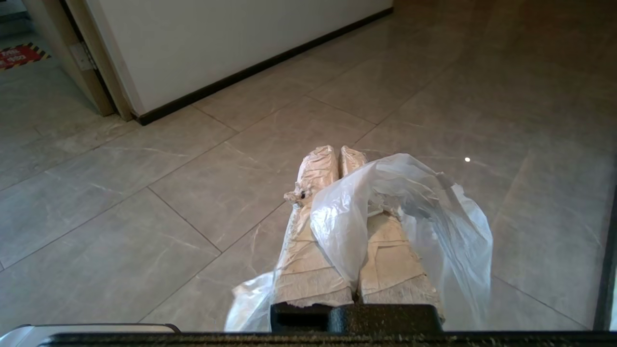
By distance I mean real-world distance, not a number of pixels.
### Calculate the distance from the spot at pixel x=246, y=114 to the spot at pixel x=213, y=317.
The spot at pixel x=213, y=317 lies at a distance from the spot at pixel x=246, y=114 of about 0.914 metres.

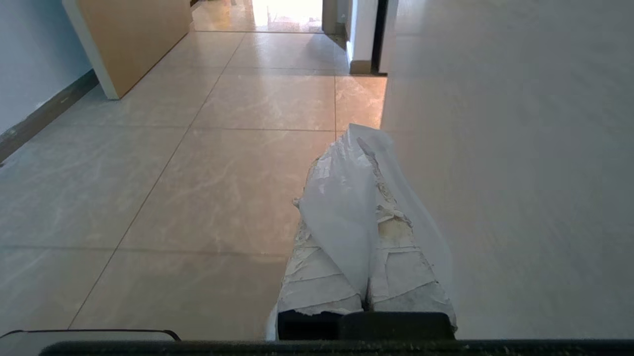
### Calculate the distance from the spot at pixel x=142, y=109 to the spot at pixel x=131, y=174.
The spot at pixel x=131, y=174 lies at a distance from the spot at pixel x=142, y=109 of about 0.479 metres.

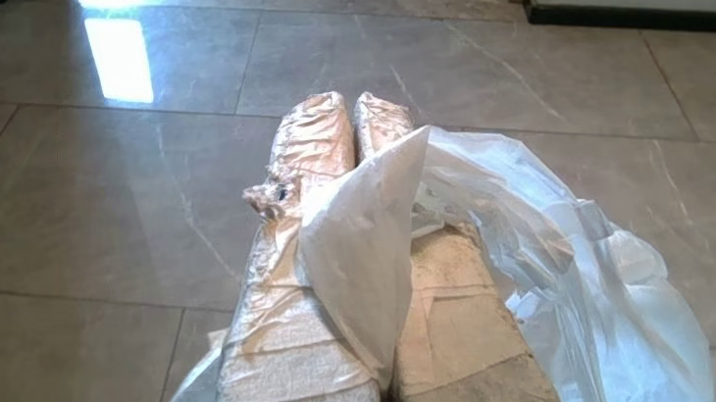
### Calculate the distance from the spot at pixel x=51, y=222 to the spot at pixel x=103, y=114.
The spot at pixel x=103, y=114 lies at a distance from the spot at pixel x=51, y=222 of about 0.263 metres.

